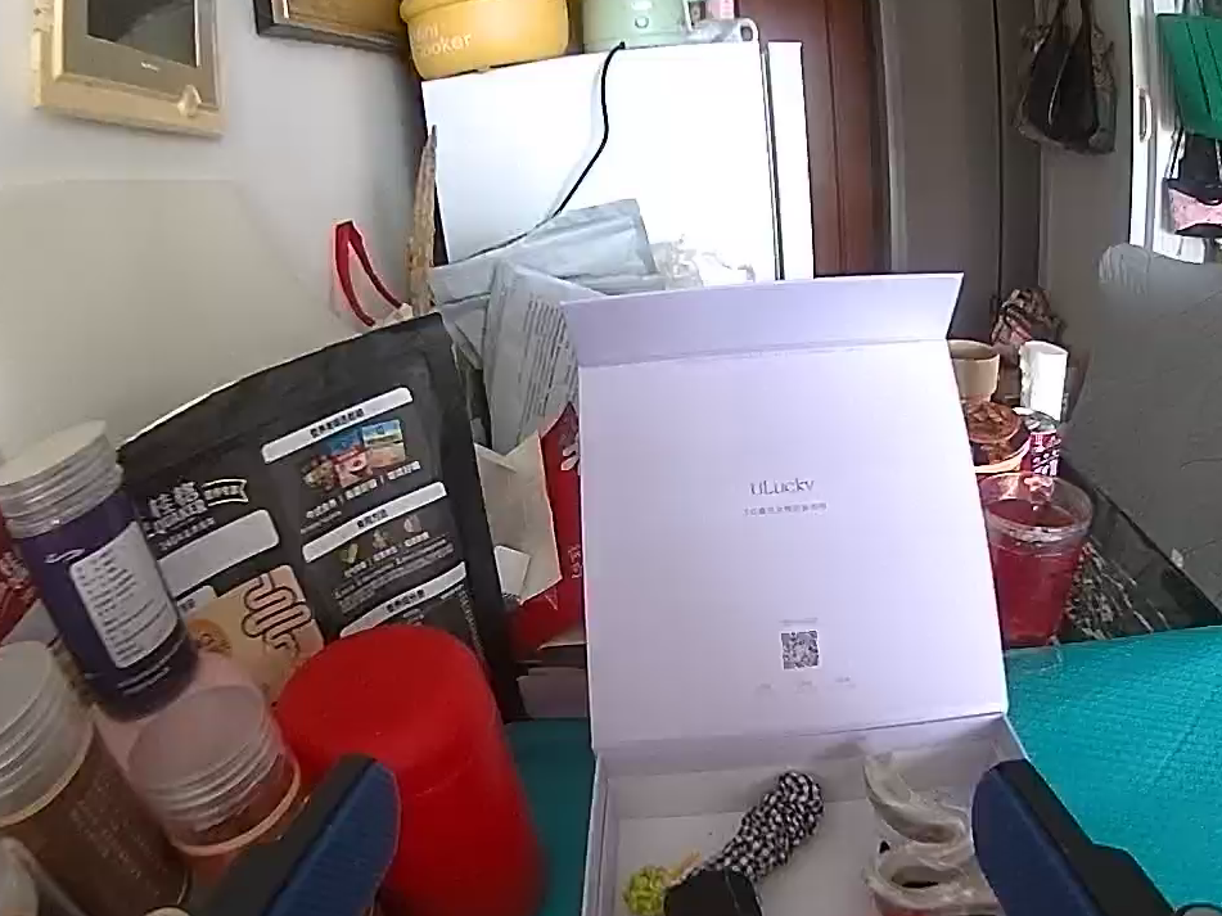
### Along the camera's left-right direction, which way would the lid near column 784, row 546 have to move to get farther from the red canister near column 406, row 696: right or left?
right

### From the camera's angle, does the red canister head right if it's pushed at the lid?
yes

